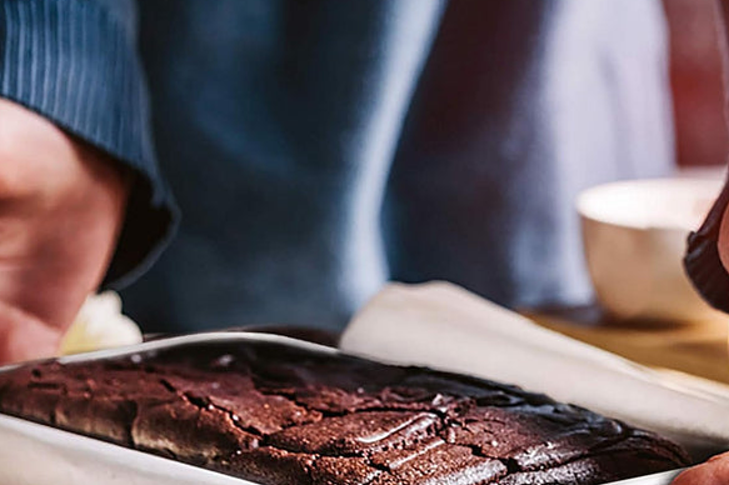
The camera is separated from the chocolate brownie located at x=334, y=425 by 72.2 centimeters.
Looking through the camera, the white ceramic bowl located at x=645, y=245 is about 102.1 centimeters away.
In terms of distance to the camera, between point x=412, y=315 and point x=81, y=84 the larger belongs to point x=81, y=84.
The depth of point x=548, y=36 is 119.3 centimeters.
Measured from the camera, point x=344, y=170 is 114.1 centimeters away.
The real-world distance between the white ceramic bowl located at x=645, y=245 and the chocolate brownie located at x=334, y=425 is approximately 34.6 centimeters.
